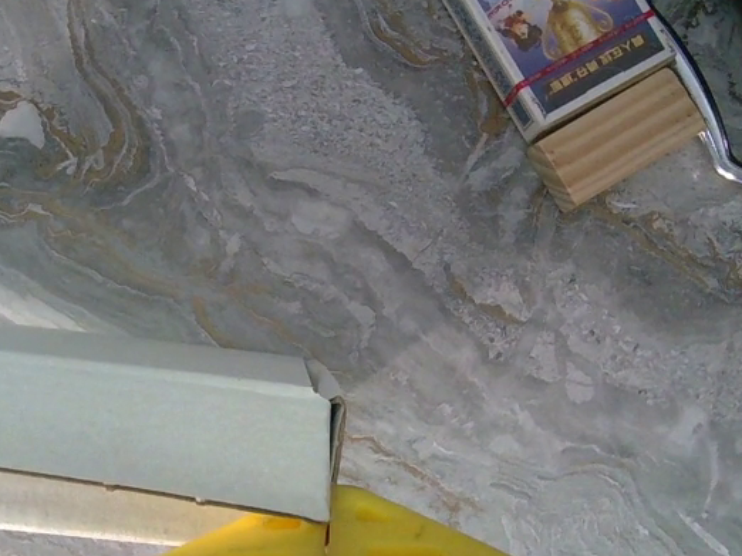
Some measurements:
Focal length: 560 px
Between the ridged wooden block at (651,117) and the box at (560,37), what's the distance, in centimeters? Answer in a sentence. The distance of the ridged wooden block at (651,117) from the box at (560,37) is about 4.7 cm.
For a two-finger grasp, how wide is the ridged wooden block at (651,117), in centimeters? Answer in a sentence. For the ridged wooden block at (651,117), the width is 2.9 cm.
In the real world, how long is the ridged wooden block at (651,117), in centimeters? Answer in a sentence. The longest side of the ridged wooden block at (651,117) is approximately 6.2 cm.
